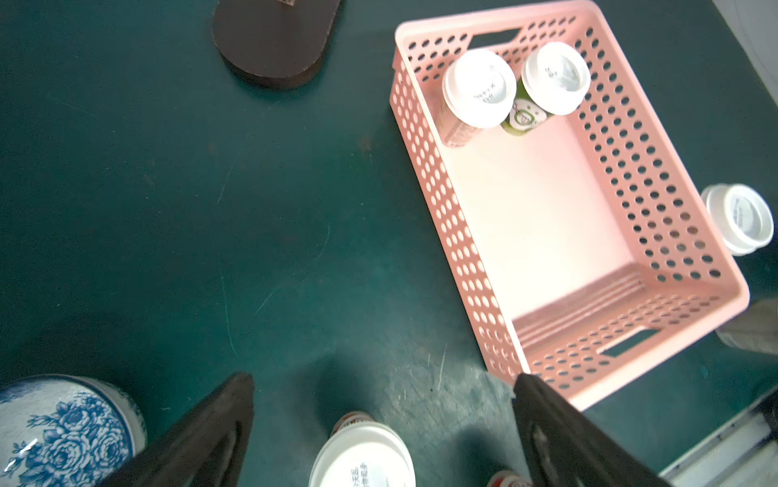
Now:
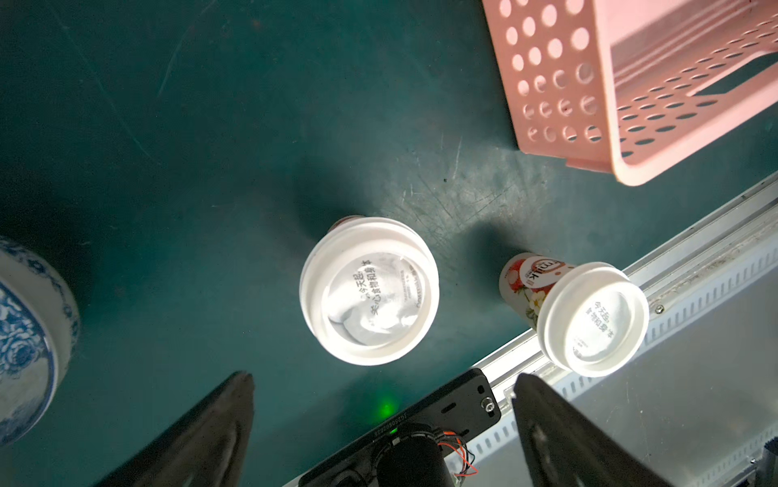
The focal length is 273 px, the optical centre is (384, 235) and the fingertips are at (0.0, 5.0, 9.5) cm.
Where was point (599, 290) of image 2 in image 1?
out of view
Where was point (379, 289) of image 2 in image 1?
[368, 485]
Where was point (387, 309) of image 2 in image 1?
out of view
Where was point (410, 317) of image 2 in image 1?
out of view
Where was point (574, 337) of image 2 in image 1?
out of view
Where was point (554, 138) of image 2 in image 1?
[505, 371]
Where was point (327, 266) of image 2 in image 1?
[334, 459]
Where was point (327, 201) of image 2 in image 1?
[340, 396]
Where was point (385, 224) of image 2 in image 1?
[379, 430]
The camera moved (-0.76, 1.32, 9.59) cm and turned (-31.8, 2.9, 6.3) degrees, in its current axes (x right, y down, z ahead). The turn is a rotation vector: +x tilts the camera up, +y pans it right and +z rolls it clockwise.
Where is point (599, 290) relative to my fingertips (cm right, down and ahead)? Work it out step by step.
In image 1: out of view, so can't triangulate
Depth ≈ 16.0 cm
Right of the camera ≈ 12.7 cm
Down from the camera ≈ 3.0 cm
Offset = (right, down, depth) - fingertips = (12.7, 3.0, 16.0) - (0.0, 5.0, 9.5) = (12.7, -2.0, 6.5) cm
Would closing now pinch that exact spot? no
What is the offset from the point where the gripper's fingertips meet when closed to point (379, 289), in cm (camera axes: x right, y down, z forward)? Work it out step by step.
In image 1: (368, 485)
Lens distortion: small
With the camera's turn undone = (368, 485) rotated by (31.8, -2.9, -6.3) degrees = (373, 288)
Shift in x = 373 - 379 = -6 px, too small to triangulate
Depth ≈ 13.0 cm
Right of the camera ≈ -0.2 cm
Down from the camera ≈ 2.4 cm
Offset = (right, down, depth) - fingertips = (-0.2, 2.4, 13.0) - (0.0, 5.0, 9.5) = (-0.2, -2.6, 3.5) cm
Would closing now pinch that exact spot? no
